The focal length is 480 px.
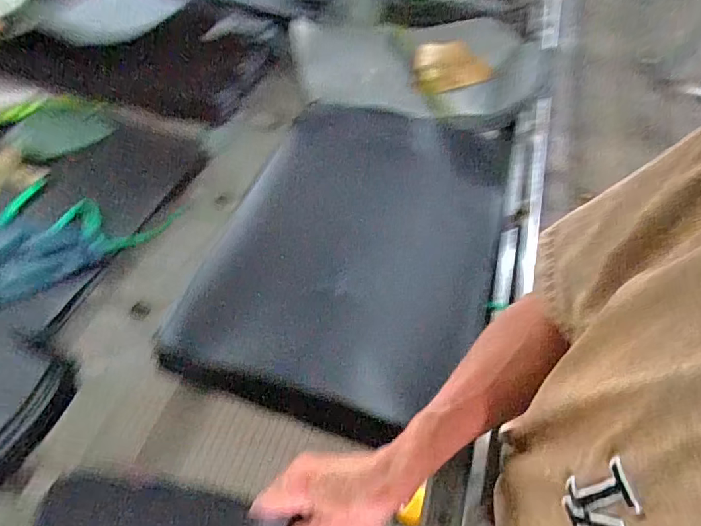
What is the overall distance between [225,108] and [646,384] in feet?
2.625

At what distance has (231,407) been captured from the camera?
21.41 inches

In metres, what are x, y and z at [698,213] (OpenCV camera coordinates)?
(0.182, -0.026, 0.251)

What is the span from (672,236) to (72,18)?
4.068 ft

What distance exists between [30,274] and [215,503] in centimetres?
37.6

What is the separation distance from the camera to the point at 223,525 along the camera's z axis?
0.462 metres

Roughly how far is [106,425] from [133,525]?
0.129 metres

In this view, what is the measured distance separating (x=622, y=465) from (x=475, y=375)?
15.2 cm

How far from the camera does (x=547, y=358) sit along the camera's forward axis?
0.379 m

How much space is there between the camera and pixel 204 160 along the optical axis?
774 mm

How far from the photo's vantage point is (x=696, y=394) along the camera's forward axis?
212 millimetres

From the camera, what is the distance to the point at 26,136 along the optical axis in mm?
774

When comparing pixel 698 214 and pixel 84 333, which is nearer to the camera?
pixel 698 214

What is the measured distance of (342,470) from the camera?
0.360 metres

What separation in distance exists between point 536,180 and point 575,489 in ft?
1.902

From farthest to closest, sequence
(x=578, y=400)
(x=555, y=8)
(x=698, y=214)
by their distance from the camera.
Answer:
(x=555, y=8)
(x=578, y=400)
(x=698, y=214)

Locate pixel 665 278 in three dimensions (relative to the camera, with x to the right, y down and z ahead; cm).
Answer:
(16.2, 0.8, 24.6)

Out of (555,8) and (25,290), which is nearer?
(25,290)

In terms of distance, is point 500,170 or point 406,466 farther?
point 500,170

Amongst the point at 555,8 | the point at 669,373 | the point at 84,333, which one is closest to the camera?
the point at 669,373

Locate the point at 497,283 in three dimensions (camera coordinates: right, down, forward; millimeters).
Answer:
(198, 28, 647)

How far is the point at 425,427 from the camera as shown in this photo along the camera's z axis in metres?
0.368

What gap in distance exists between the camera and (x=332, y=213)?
0.653 m
